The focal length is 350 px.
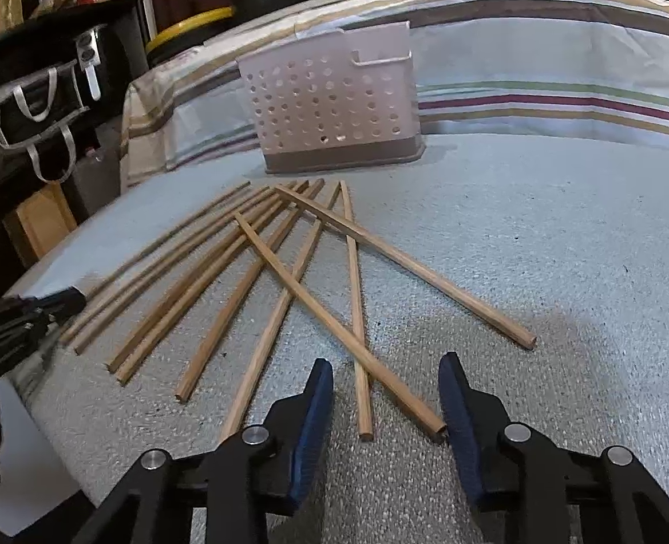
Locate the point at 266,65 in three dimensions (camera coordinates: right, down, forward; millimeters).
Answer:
(-78, -214, 317)

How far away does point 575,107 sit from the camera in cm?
36.2

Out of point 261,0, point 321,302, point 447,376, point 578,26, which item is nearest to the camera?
point 447,376

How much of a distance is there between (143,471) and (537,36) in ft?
1.794

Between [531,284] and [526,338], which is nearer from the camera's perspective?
[526,338]

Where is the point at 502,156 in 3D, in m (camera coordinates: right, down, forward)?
(0.157, -0.112, 0.294)

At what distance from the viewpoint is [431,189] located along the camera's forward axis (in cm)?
26.0

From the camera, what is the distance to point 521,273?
0.519ft

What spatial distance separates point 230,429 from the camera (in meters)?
0.119

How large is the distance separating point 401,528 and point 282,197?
271 millimetres

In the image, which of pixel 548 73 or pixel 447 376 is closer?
pixel 447 376

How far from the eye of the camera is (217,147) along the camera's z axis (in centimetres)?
68.7

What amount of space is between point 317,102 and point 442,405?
31.3cm

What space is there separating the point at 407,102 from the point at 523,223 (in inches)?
7.05

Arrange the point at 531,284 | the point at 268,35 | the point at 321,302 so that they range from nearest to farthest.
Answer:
the point at 531,284 → the point at 321,302 → the point at 268,35

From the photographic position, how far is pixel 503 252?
0.175 metres

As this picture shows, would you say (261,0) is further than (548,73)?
Yes

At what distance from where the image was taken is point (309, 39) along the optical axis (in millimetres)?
282

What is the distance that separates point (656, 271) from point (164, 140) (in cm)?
91.4

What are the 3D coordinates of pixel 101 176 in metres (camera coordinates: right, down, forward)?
(-0.697, -0.280, 0.841)

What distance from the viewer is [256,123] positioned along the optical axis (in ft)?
1.217

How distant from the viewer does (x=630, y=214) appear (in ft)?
0.571

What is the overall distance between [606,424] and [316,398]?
0.098 meters
